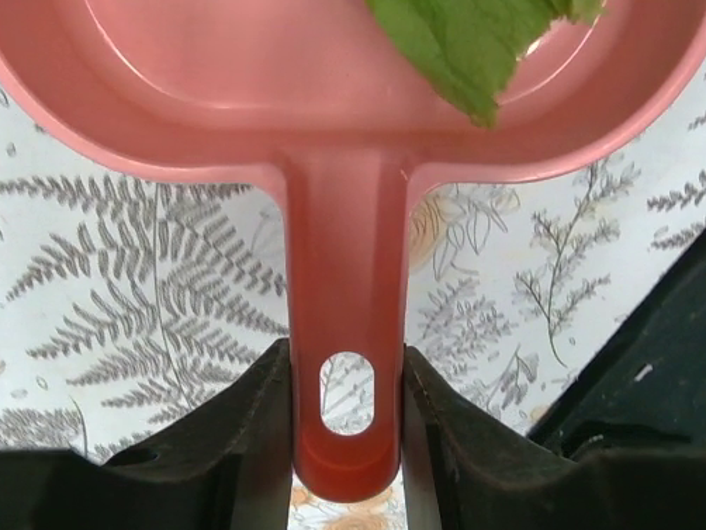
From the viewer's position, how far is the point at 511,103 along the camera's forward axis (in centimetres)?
14.3

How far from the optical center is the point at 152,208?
17.1 cm

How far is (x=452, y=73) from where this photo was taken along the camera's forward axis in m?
0.119

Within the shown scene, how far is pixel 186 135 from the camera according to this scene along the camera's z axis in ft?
0.421

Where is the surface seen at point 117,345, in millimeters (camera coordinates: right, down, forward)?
(-89, 30, 206)

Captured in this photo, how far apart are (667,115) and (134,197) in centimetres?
16.4

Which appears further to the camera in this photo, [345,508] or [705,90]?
[345,508]

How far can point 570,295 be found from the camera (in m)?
0.214

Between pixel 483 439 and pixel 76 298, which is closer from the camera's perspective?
pixel 483 439

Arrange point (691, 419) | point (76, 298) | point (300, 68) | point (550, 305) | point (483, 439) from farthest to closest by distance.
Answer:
point (691, 419) → point (550, 305) → point (76, 298) → point (300, 68) → point (483, 439)

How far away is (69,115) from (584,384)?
0.794 ft

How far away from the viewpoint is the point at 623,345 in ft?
0.800

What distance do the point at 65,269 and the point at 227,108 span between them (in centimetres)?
8.7

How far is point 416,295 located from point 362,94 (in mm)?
88

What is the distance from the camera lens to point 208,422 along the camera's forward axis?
0.087 metres

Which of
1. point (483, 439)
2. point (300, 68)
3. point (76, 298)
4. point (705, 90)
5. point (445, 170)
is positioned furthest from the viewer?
point (76, 298)

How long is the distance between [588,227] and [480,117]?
9.0 cm

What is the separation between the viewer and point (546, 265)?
0.202 metres

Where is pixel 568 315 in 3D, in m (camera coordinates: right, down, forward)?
(0.087, 0.020, 0.221)

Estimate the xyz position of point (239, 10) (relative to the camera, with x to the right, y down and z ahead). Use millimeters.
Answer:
(-27, -60, 132)

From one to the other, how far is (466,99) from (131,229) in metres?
0.112

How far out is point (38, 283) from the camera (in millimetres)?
185

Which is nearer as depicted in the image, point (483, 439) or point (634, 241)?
point (483, 439)
